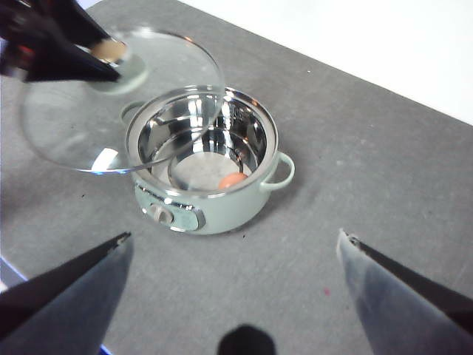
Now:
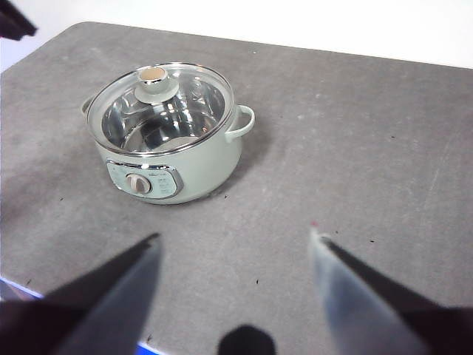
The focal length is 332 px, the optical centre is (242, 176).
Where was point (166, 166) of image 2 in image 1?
[192, 206]
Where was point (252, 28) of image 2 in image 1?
[312, 43]
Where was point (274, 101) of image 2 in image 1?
[316, 137]
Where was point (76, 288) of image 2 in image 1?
on the gripper
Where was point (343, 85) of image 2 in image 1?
[392, 136]
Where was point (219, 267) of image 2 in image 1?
[222, 315]
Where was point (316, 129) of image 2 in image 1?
[352, 182]
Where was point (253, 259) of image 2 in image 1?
[257, 315]
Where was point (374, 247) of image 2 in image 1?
hidden
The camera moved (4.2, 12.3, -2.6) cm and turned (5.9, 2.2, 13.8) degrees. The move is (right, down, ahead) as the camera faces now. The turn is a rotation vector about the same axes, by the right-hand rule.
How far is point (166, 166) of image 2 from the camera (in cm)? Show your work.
In image 1: (192, 206)
Lens distortion: small
Without the rotation = (192, 206) rotated by (-5.9, -2.2, -13.8) degrees = (191, 254)
Shift in y = 254 - 166 = 88 px
Pixels from centre = 254 - 176 = 78 px
Depth = (focal length × move down - pixels from centre × move ahead) / shift = (332 × 12.3 - 78 × (-2.6)) / 88 = (4083.6 - (-202.8)) / 88 = 4286.4 / 88 = 48.7 cm
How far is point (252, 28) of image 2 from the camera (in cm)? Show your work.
In image 1: (312, 43)
Lens distortion: small
Without the rotation = (312, 43) rotated by (-5.9, -2.2, -13.8) degrees = (268, 71)
Shift in y = 71 - 28 = 43 px
Pixels from centre = 71 - 176 = -105 px
Depth = (focal length × move down - pixels from centre × move ahead) / shift = (332 × 12.3 - (-105) × (-2.6)) / 43 = (4083.6 - 273) / 43 = 3810.6 / 43 = 88.6 cm
